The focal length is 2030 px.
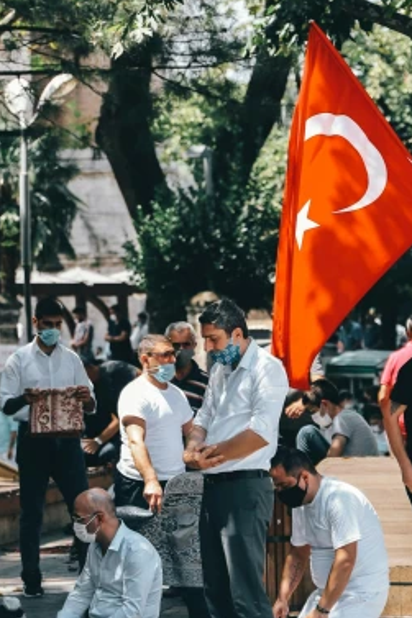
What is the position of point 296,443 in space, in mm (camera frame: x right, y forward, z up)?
(550, 12413, -820)

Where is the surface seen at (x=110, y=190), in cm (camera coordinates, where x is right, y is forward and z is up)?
(-322, 6840, 400)

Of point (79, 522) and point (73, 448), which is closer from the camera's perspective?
point (79, 522)

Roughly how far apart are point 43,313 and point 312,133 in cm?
249

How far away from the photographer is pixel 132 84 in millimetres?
25012

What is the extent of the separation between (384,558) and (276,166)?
4216cm

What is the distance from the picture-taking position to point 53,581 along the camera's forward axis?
1438cm

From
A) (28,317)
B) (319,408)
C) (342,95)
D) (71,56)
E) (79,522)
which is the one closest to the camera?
(79,522)

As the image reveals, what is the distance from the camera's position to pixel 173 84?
81.0ft

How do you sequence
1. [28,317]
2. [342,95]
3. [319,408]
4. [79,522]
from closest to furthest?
[79,522] < [342,95] < [319,408] < [28,317]

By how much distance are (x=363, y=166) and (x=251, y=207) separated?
18.7 m

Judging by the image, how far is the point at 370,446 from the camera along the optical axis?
15849 millimetres

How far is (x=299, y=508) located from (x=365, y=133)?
2455mm

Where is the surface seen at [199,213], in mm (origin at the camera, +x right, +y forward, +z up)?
(-97, 30171, 1418)

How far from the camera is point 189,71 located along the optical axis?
24.8 m

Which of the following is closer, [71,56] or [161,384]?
[161,384]

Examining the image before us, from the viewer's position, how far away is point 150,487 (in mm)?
11506

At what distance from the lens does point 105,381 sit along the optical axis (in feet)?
51.5

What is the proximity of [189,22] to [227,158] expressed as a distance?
27.5 ft

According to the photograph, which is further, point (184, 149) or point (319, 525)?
point (184, 149)

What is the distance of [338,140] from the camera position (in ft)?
38.7

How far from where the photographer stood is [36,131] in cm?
2628

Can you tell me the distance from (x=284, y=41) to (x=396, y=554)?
17.7ft
